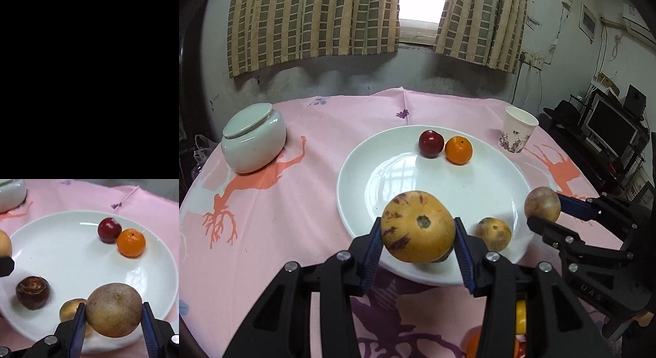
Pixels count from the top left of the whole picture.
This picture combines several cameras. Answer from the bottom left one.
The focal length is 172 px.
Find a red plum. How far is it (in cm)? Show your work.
Pixel: (108, 229)
Edges: (101, 241), (115, 220)
Span in pixels = sqrt((115 - 101)^2 + (241 - 220)^2) = 25 px
Actual span: about 4.2 cm
Depth = focal length * actual span / span in pixels = 172 * 4.2 / 25 = 28.9 cm
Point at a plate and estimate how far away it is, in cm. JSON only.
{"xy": [72, 260], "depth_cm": 25.5}
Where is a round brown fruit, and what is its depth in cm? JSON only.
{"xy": [113, 309], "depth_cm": 10.5}
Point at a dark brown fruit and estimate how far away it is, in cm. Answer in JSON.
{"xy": [33, 293], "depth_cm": 17.3}
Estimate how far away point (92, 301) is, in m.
0.112
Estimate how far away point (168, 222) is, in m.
0.371
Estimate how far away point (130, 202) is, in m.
0.411
